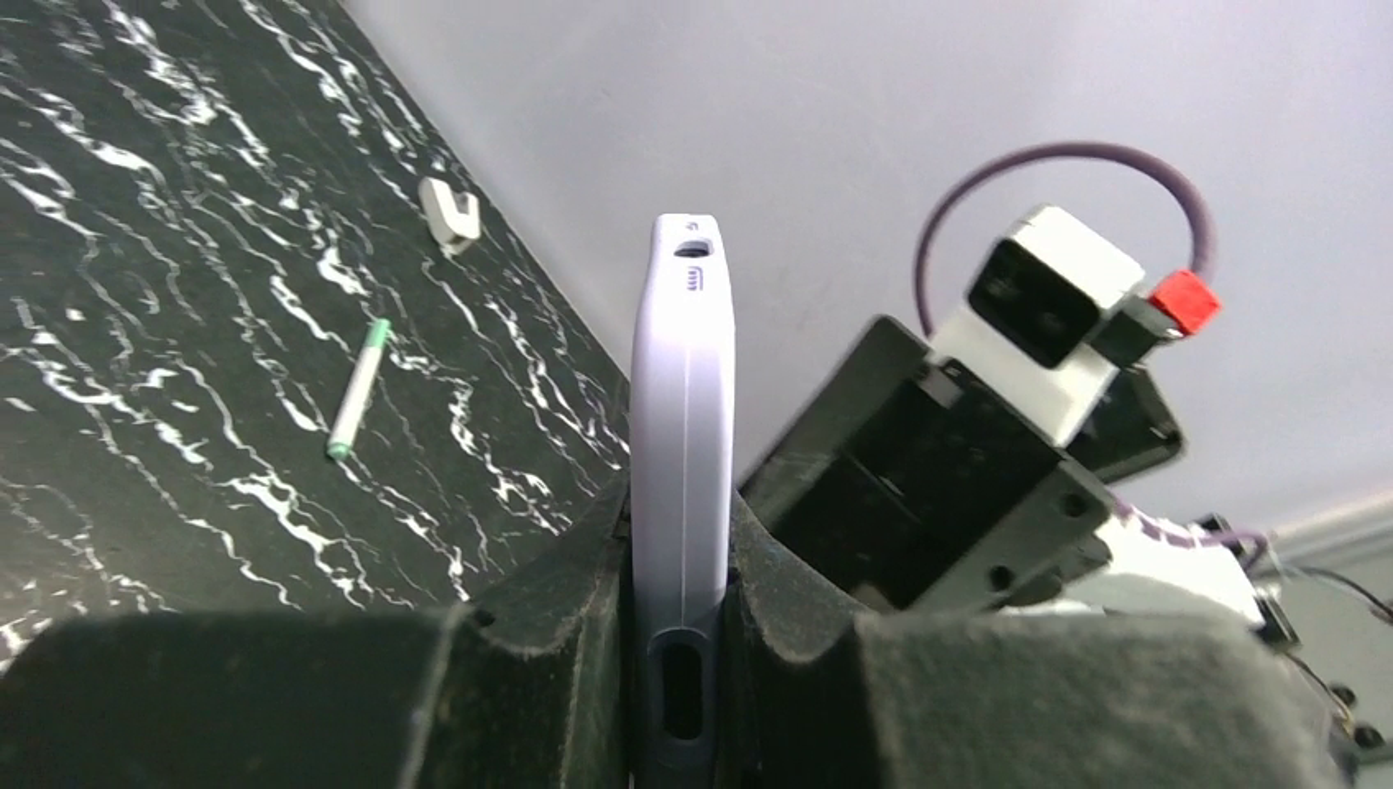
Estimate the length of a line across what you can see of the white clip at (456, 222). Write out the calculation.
Actual size ≈ 6.5 cm
Opposite edges: (442, 180), (465, 248)
Apparent size = √((465 - 442)² + (248 - 180)²) = 72 px
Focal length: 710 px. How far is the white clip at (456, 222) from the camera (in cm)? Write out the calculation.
Depth = focal length × actual size / apparent size = 710 × 6.5 / 72 = 64.1 cm
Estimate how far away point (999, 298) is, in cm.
24.6
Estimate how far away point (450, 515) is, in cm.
49.9
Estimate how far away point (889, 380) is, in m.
0.246
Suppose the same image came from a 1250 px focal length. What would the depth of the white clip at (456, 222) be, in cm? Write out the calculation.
Depth = focal length × actual size / apparent size = 1250 × 6.5 / 72 = 112.8 cm
